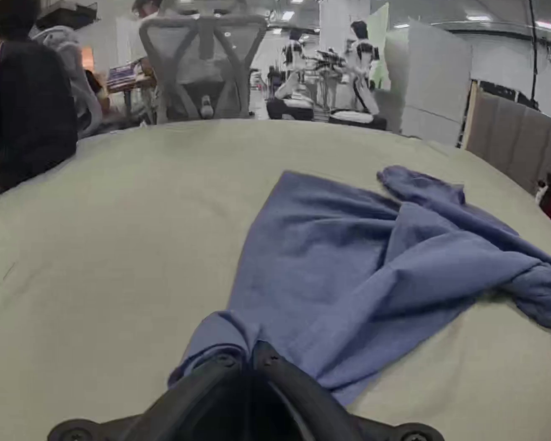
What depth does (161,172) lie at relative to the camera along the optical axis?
0.410 metres

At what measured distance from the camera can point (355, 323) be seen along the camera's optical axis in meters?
0.141

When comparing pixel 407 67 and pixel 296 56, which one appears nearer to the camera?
pixel 407 67

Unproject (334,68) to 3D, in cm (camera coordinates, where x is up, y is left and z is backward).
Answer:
(191.7, -78.7, -259.5)

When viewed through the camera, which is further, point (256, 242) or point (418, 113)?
point (418, 113)

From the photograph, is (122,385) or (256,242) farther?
(256,242)

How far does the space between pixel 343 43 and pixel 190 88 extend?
5201mm

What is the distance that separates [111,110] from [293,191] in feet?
4.823

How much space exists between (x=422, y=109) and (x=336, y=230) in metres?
3.313

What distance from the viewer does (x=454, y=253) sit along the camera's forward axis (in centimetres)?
17.3

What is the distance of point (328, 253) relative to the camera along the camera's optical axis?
229 mm

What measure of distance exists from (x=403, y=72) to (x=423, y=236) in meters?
3.320

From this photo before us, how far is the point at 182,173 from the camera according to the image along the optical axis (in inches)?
15.98

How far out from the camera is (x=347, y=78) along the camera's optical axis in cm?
269.8

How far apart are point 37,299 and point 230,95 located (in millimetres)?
1095

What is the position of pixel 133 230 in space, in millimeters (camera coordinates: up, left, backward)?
(-10, 170, -251)

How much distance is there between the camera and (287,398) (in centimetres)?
6.4

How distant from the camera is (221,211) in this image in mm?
297

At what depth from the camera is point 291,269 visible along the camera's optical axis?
208 millimetres

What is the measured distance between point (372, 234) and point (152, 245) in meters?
0.240

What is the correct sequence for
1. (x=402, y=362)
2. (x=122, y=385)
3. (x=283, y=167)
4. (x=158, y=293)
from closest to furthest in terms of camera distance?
(x=122, y=385) → (x=402, y=362) → (x=158, y=293) → (x=283, y=167)

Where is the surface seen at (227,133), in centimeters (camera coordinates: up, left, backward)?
(26.1, 13.6, -67.3)

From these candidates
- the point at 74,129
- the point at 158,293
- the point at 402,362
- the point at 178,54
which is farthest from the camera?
the point at 178,54
